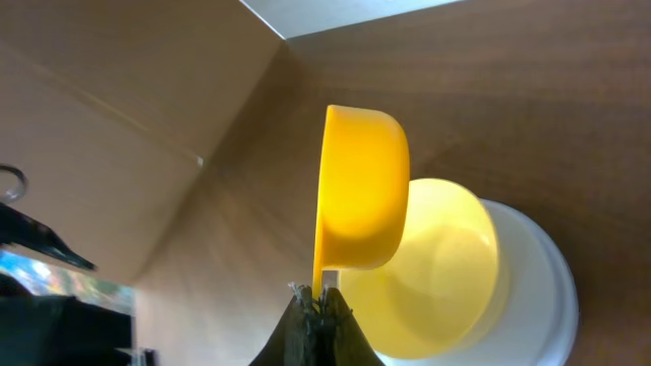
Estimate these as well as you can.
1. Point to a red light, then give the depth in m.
I can't see the red light here.
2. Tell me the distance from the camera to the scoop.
Approximately 0.100 m
